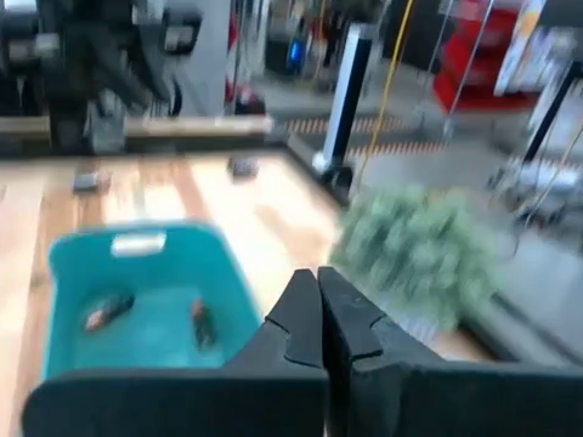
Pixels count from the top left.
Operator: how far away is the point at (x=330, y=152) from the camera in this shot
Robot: 9.3 feet
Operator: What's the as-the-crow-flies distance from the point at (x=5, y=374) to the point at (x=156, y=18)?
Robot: 1.1 feet
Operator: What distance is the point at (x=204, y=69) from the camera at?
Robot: 7.4 feet
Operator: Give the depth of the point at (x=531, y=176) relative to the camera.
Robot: 9.6 feet
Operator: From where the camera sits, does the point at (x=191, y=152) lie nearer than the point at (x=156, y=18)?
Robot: No
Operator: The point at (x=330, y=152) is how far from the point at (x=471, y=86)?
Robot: 5.9 feet
